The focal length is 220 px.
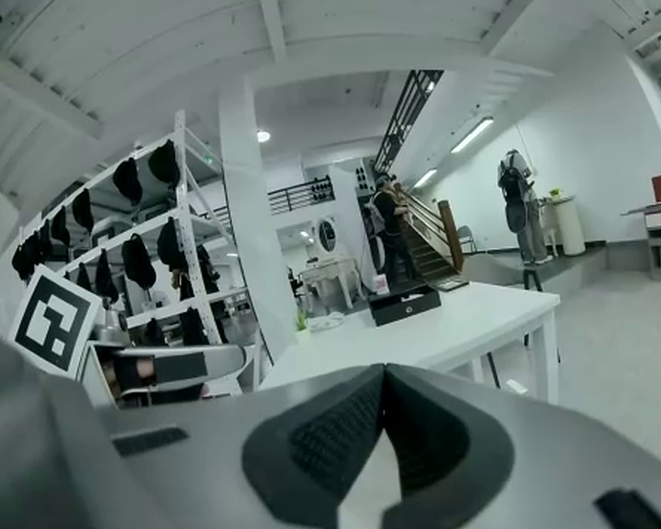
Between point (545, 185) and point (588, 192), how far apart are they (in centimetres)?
72.4

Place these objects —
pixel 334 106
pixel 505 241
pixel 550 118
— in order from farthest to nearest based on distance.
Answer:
pixel 334 106 > pixel 505 241 > pixel 550 118

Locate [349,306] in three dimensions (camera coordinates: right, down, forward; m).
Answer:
(0.287, 0.659, 3.465)

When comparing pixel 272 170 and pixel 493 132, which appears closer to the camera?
pixel 493 132

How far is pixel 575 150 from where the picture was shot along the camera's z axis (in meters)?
1.57

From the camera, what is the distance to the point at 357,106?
670.3 centimetres

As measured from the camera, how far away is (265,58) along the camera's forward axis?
1.47 m

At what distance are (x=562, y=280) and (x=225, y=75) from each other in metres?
3.66

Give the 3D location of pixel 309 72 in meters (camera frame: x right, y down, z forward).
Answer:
(-0.266, -1.646, 1.611)

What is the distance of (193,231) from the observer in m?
1.39

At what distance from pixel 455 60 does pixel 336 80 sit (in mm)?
5256

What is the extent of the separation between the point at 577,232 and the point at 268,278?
3.44 m

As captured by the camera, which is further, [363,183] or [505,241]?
[363,183]

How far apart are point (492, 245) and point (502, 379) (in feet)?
12.36

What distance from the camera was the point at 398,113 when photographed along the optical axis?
4.44 m

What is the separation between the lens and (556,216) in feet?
6.44

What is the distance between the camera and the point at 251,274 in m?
1.48

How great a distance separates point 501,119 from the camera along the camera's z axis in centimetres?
263.7

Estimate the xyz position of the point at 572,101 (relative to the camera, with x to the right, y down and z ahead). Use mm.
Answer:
(2851, -2073, 1334)

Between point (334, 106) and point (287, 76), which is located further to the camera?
point (334, 106)

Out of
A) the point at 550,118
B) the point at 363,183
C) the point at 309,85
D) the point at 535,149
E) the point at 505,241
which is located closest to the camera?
the point at 550,118

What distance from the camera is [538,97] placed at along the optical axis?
1794 millimetres

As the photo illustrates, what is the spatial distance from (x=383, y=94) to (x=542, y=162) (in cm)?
589.5
